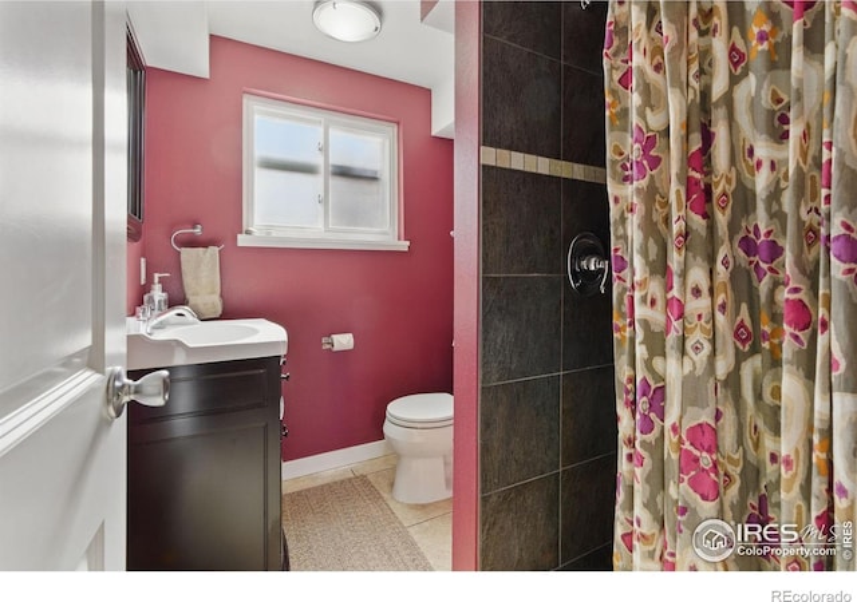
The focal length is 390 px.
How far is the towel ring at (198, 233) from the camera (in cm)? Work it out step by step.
Edges: (171, 247), (223, 244)
Actual size ~ 25.3 cm
Size in the image = sqrt((223 - 171)**2 + (247 - 244)**2) = 52 px
Depth = focal length * actual size / size in the image = 390 * 25.3 / 52 = 189.8 cm
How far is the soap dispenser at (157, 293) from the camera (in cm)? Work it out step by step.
Edges: (157, 272), (154, 317)
Actual size ~ 18.8 cm
Size in the image = sqrt((157 - 154)**2 + (317 - 272)**2) = 45 px
Depth = focal length * actual size / size in the image = 390 * 18.8 / 45 = 162.9 cm
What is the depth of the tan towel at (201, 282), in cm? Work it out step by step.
Edges: (200, 246), (203, 319)
Actual size ~ 35.1 cm
Size in the image = sqrt((203 - 200)**2 + (319 - 246)**2) = 73 px
Depth = focal length * actual size / size in the image = 390 * 35.1 / 73 = 187.5 cm
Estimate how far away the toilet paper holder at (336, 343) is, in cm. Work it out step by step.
Edges: (321, 344), (354, 341)
Actual size ~ 18.5 cm
Size in the image = sqrt((354 - 321)**2 + (344 - 341)**2) = 33 px
Depth = focal length * actual size / size in the image = 390 * 18.5 / 33 = 218.6 cm
